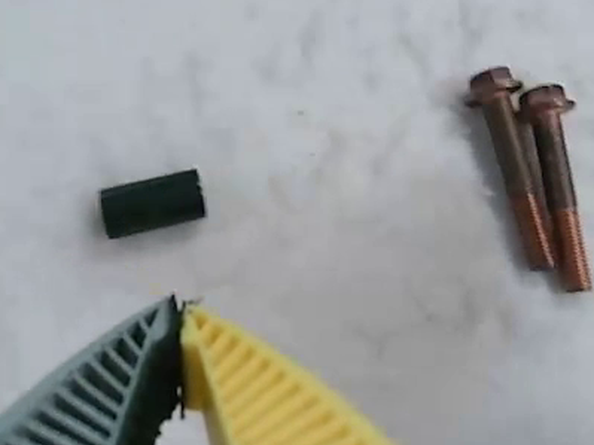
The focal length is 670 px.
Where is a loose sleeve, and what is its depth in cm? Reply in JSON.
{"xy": [151, 204], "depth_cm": 25.2}
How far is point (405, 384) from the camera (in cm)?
24.1
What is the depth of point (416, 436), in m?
0.236
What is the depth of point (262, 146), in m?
0.268
